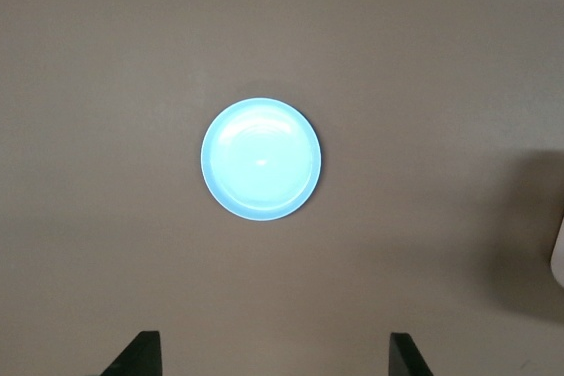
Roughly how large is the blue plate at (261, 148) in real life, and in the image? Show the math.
True span ≈ 18.6 cm
Edges: (261, 98), (261, 220)
Span in the image = 220 - 98 = 122 px
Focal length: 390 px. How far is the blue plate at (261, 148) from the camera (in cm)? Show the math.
Depth = focal length × true span / span in the image = 390 × 18.6 / 122 = 59.5 cm
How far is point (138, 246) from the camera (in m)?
0.65
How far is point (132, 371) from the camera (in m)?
0.12
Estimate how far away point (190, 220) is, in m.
0.63
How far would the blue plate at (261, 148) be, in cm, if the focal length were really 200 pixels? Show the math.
Depth = focal length × true span / span in the image = 200 × 18.6 / 122 = 30.5 cm
